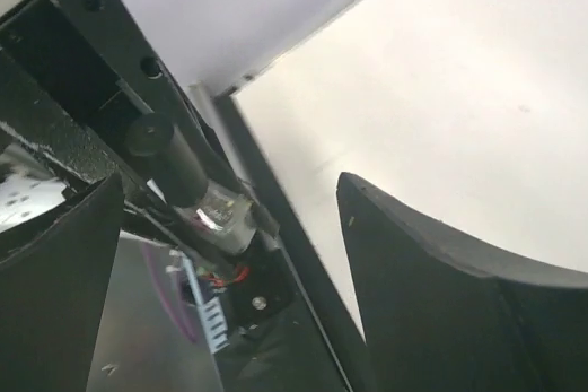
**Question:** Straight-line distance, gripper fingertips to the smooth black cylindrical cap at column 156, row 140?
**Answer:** The fingertips are 1.3 inches from the smooth black cylindrical cap at column 156, row 140.

